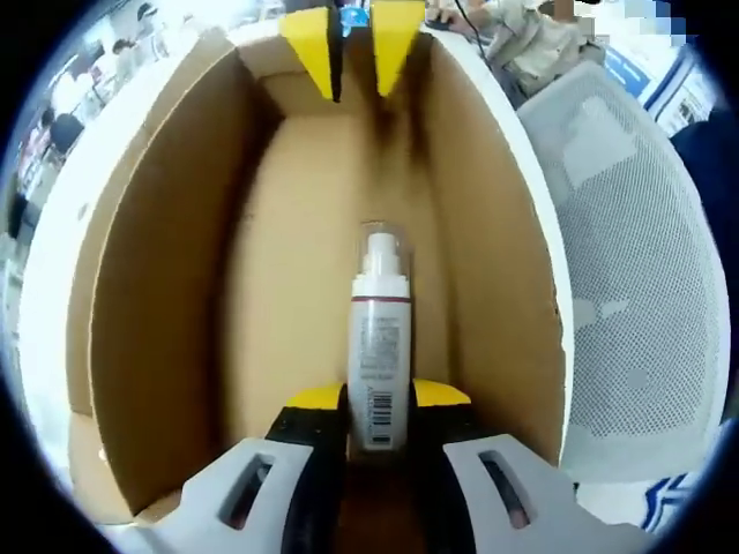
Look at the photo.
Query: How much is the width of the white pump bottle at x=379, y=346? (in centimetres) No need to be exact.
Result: 3 cm
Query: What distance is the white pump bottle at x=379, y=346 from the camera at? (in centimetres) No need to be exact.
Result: 10 cm
